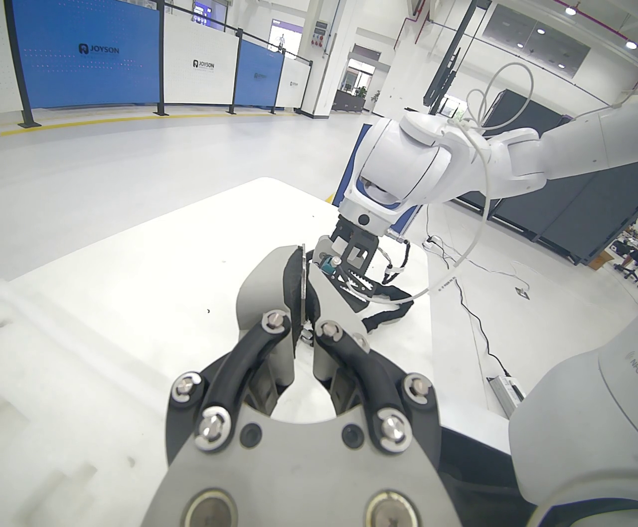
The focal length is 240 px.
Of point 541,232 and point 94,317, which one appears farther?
point 541,232

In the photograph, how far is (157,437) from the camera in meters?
0.223

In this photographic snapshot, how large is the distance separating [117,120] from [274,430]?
3404mm

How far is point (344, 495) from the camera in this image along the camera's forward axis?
50 millimetres

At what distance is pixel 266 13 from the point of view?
462.8 cm

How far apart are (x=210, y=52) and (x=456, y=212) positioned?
13.334 feet

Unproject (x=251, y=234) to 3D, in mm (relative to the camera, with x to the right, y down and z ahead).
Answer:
(-120, -73, 534)

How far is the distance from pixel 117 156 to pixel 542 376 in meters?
3.382

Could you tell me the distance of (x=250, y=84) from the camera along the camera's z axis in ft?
12.626

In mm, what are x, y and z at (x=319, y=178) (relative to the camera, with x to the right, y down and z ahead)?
(164, -1019, 2741)

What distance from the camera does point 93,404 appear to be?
0.226 metres

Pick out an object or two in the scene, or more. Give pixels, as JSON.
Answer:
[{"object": "key", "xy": [302, 270]}]

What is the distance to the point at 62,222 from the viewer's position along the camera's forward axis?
117.4 centimetres

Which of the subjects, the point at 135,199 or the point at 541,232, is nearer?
the point at 135,199

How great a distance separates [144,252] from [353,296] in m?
0.361

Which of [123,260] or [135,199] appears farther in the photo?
[135,199]

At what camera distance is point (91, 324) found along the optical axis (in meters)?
0.286

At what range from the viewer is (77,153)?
1.688 metres
